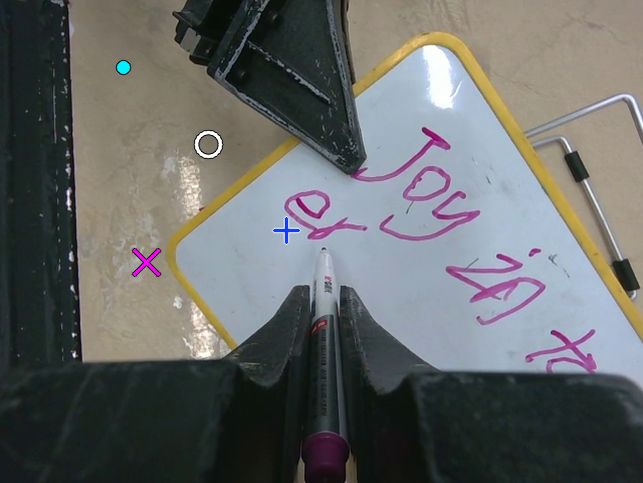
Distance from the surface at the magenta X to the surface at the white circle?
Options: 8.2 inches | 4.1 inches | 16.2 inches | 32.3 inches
4.1 inches
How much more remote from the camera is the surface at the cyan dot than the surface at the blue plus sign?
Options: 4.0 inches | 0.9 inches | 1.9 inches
4.0 inches
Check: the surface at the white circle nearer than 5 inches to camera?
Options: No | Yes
No
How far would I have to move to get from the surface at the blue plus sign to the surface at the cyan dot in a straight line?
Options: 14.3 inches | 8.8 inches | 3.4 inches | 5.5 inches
8.8 inches
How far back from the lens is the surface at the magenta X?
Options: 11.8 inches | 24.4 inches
11.8 inches
